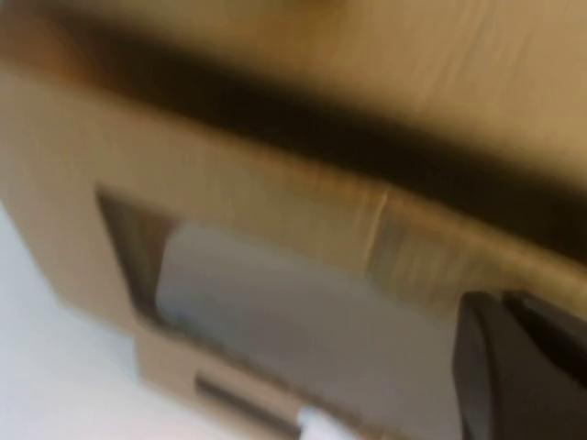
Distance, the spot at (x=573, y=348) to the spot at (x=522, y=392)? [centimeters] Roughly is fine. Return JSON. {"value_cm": 3}
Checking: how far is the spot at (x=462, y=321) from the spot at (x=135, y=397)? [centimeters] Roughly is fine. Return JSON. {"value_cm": 28}
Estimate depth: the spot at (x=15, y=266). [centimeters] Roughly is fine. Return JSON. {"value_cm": 40}
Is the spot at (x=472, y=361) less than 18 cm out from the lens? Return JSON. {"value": true}
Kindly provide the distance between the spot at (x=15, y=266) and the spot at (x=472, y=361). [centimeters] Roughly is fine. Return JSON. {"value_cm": 38}
